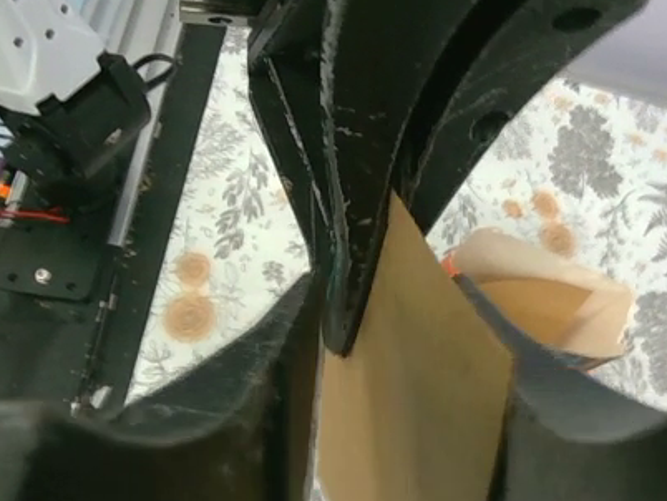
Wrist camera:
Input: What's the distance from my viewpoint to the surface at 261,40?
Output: around 15.1 cm
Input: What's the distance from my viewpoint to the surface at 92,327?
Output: around 50.3 cm
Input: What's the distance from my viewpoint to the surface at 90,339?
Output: around 50.0 cm
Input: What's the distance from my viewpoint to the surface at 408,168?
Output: around 13.8 cm
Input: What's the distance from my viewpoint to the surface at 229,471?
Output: around 7.0 cm
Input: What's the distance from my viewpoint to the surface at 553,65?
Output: around 11.5 cm
